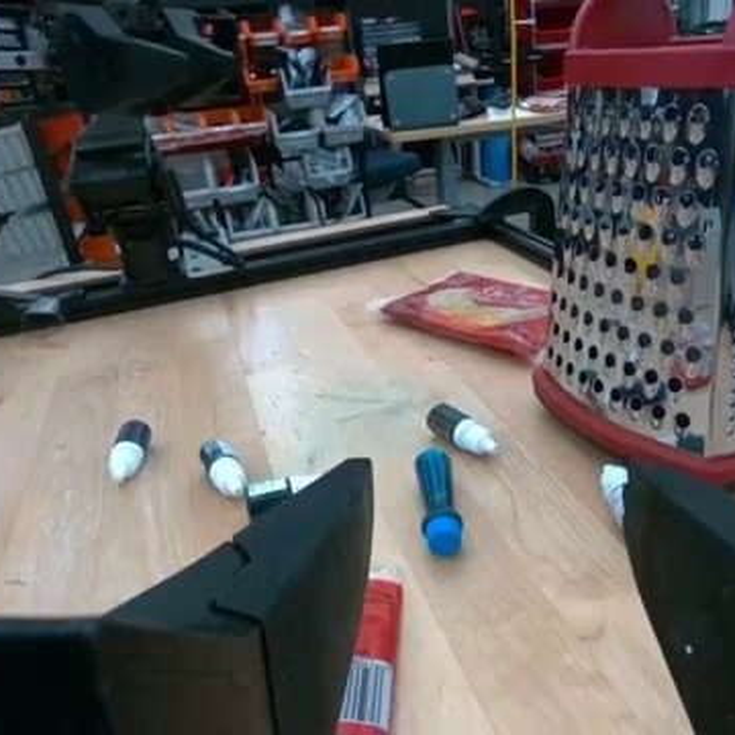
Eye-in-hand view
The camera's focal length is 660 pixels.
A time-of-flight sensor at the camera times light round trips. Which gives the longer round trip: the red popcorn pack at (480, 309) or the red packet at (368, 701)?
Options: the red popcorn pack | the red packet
the red popcorn pack
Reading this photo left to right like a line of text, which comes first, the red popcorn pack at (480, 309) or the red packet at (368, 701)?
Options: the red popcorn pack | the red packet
the red packet
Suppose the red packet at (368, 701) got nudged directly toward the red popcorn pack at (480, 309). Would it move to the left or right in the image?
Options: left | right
right
